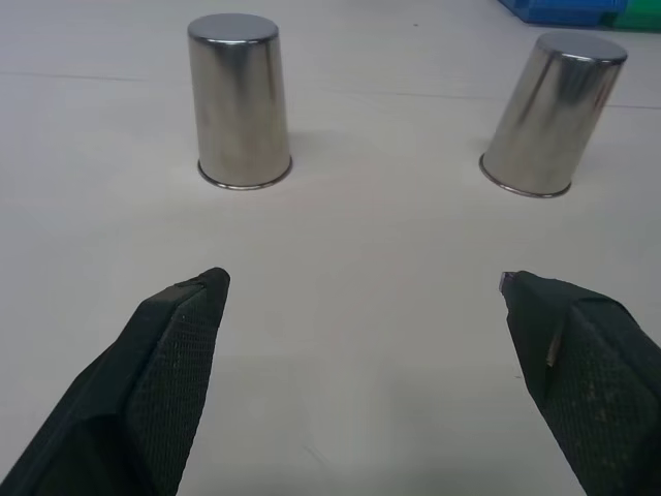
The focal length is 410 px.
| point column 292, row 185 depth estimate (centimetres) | 25.6 |
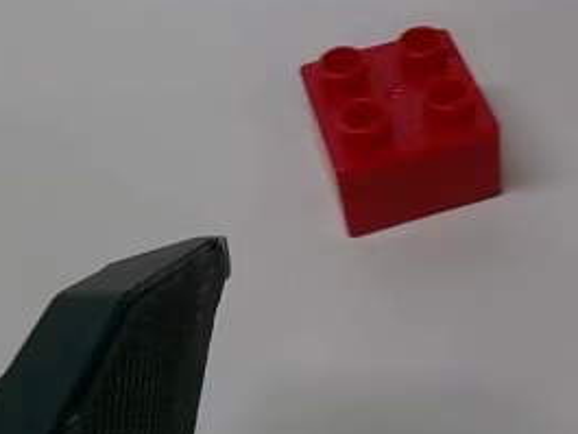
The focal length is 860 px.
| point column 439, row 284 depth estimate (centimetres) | 16.1 |
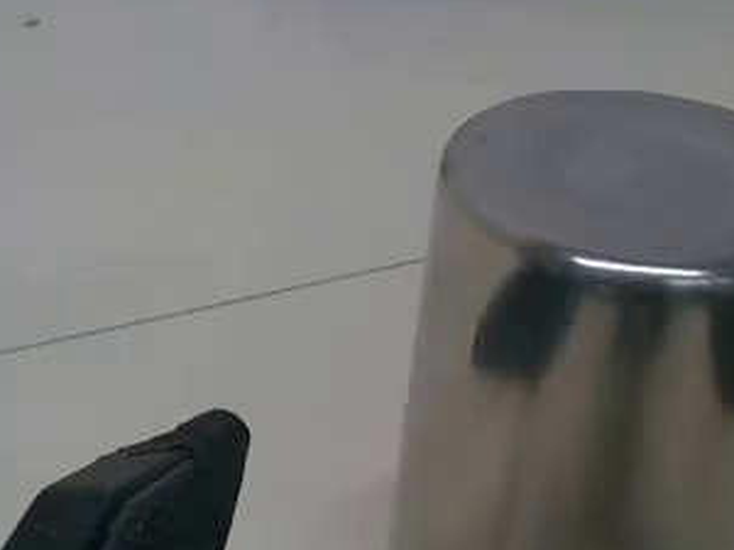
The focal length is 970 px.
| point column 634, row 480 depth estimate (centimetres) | 10.3 |
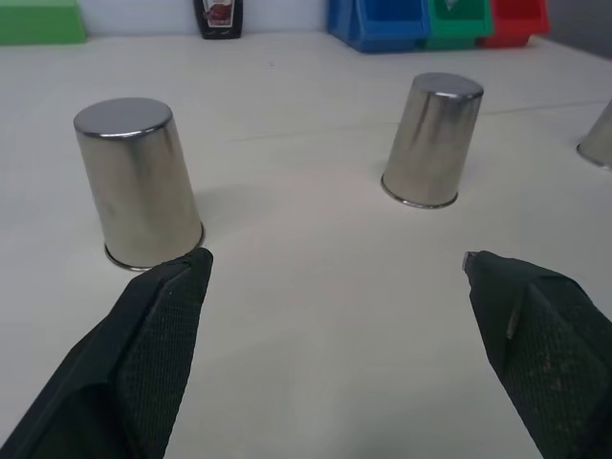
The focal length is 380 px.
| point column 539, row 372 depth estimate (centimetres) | 7.0 |
